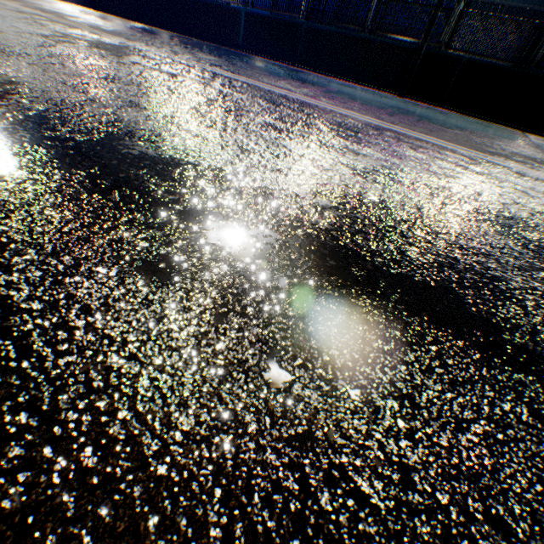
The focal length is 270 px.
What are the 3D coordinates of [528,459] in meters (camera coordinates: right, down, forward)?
(0.62, 0.45, 0.65)

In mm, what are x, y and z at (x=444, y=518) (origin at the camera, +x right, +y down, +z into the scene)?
(338, 483, 532)

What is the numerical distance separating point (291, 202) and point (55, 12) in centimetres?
1276

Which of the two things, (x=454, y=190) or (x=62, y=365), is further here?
(x=454, y=190)

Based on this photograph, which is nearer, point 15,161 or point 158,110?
point 15,161

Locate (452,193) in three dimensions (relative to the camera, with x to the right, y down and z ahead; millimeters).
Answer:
(1434, -624, 2160)

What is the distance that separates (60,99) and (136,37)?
24.7 ft

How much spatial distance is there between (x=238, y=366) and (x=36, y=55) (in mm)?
4443

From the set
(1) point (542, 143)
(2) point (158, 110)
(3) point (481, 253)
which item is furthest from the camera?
(1) point (542, 143)

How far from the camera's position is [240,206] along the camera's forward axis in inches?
52.5

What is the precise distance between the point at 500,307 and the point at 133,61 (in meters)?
5.40

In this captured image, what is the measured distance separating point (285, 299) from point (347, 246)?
496 millimetres

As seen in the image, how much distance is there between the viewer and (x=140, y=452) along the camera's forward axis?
1.70ft

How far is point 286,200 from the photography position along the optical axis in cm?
148

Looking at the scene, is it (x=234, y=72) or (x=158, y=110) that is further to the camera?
(x=234, y=72)

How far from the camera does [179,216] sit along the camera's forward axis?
3.81 ft

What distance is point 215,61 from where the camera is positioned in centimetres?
652

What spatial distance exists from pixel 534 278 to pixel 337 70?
11.5 metres

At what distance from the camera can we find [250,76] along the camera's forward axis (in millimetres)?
5516

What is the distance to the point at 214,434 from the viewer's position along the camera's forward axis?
57cm

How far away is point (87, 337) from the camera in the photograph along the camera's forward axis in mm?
674

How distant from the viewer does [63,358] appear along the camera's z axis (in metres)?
0.62

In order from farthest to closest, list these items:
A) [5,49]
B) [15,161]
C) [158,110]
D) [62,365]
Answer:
[5,49], [158,110], [15,161], [62,365]
